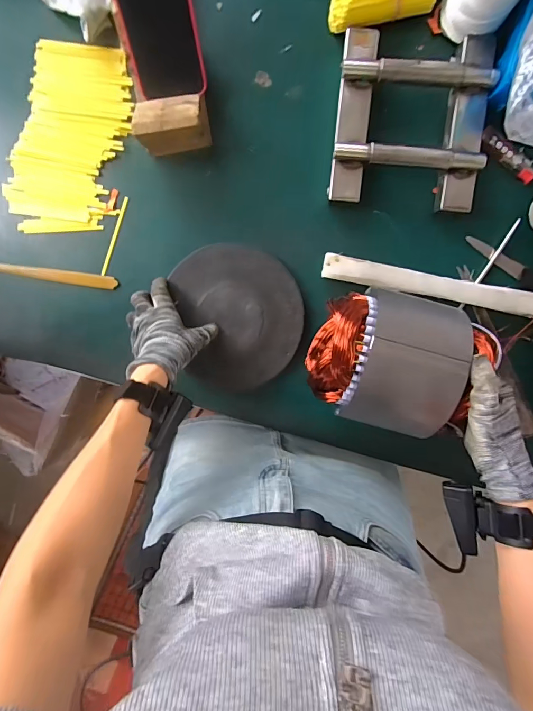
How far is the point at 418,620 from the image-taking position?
28.4 centimetres

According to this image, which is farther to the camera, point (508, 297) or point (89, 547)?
point (508, 297)

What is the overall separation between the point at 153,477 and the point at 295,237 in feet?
1.29

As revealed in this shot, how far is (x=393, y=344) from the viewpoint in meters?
0.38

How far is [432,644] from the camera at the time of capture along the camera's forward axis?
21.4cm

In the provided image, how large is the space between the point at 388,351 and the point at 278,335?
172 millimetres

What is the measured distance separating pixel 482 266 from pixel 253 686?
508 millimetres

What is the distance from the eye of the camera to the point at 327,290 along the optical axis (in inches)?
20.04

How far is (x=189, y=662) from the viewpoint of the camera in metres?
0.19

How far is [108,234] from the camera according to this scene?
521 mm

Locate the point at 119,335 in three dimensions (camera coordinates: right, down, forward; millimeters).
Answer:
(-207, -28, 539)

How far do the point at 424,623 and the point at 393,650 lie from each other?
0.10 m

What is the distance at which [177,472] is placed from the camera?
537mm

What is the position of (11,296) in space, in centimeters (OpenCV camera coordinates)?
(-35.0, -8.1, 52.5)

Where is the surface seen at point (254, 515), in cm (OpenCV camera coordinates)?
(-1.3, 16.2, 38.7)

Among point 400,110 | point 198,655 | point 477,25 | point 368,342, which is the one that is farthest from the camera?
point 400,110

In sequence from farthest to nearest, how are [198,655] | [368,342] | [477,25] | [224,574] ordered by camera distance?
[477,25]
[368,342]
[224,574]
[198,655]

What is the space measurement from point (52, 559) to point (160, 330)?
9.85 inches

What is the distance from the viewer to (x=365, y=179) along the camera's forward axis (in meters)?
0.48

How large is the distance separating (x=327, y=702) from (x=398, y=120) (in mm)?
639

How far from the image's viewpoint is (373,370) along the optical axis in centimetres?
40.2

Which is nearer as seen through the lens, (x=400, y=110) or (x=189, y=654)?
(x=189, y=654)

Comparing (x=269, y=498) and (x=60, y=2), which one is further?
(x=60, y=2)
